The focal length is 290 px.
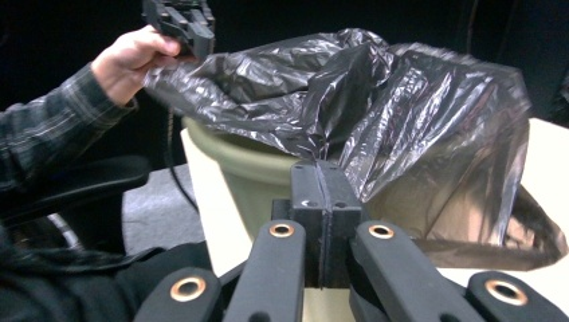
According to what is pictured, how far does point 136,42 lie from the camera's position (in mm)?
353

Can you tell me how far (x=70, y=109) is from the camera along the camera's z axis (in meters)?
0.410

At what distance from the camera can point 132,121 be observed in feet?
4.156

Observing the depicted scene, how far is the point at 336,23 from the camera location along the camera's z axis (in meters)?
1.339

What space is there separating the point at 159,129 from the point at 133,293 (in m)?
1.061

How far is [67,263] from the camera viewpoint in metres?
0.381

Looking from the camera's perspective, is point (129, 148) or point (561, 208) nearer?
point (561, 208)

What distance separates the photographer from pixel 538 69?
1.342 meters

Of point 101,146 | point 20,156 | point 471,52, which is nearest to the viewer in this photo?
point 20,156

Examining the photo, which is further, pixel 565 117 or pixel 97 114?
pixel 565 117

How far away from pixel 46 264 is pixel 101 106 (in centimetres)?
21.5

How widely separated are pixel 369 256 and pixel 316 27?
1.408 m

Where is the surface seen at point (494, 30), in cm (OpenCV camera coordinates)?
(100.9, -62.7, 138.8)

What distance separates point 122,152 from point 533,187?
4.668 ft

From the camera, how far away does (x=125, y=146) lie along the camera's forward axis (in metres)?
1.311

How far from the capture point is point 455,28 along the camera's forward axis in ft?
4.847

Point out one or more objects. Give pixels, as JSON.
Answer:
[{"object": "green bin", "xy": [259, 176]}]

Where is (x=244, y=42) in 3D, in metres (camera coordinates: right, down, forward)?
(-0.169, -0.511, 1.254)
